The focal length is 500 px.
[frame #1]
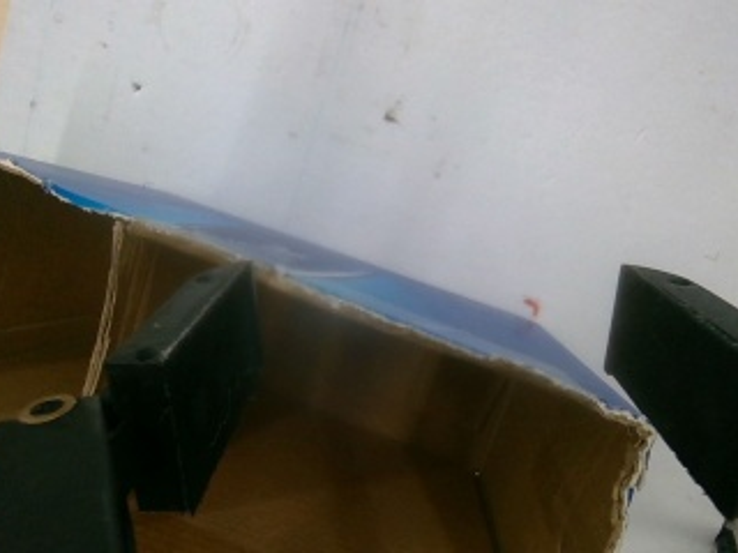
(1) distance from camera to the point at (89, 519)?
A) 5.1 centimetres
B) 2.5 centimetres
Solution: A
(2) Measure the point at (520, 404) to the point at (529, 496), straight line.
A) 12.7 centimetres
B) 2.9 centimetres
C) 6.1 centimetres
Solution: C
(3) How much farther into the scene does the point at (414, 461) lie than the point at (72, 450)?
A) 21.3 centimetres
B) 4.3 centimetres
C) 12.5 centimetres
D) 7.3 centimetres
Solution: A
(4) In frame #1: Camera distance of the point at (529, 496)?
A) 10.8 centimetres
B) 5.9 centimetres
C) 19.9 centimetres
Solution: C
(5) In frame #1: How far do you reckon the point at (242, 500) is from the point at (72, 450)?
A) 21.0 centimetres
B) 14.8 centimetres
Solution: B
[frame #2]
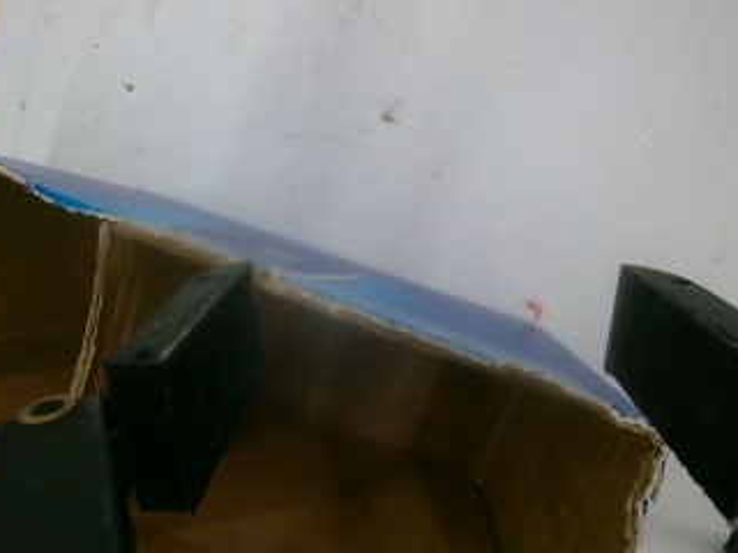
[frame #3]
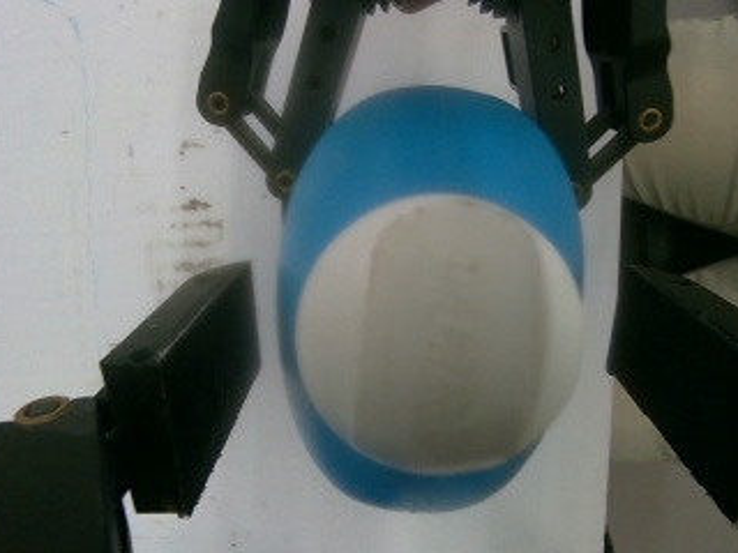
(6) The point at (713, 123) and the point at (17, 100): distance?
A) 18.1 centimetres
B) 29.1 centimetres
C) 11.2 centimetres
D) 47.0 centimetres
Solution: D
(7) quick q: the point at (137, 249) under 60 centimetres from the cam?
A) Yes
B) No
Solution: A
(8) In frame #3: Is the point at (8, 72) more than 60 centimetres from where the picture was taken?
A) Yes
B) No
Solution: B
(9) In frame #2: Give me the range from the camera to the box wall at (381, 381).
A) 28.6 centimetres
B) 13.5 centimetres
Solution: A
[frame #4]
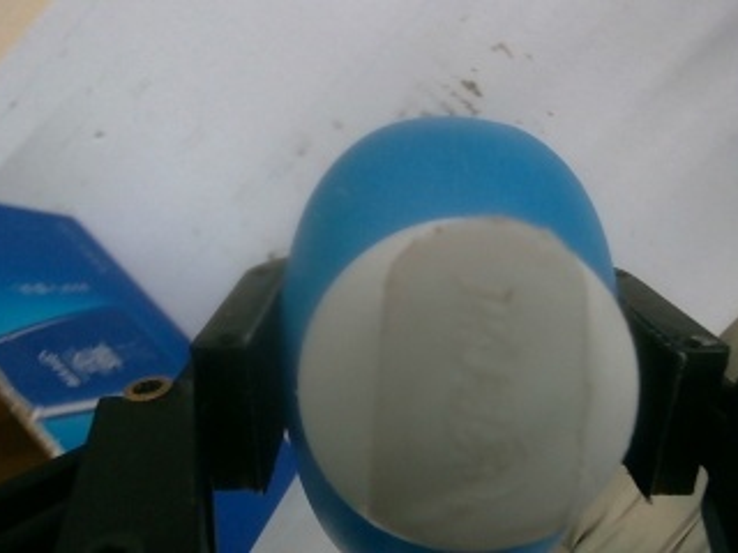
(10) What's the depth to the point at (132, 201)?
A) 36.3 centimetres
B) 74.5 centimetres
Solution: A
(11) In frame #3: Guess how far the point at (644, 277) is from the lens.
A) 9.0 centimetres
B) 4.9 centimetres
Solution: A
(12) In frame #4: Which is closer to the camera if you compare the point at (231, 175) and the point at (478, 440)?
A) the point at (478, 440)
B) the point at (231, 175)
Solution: A
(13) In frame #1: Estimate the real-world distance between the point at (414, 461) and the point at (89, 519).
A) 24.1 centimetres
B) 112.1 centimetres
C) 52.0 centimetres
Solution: A
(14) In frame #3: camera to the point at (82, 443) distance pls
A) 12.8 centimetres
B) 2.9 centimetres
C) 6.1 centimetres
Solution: C
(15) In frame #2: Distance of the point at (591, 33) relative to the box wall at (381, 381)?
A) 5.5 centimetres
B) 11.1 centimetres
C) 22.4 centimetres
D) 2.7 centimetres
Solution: C
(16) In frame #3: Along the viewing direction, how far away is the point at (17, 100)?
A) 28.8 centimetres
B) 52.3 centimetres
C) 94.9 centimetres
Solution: A
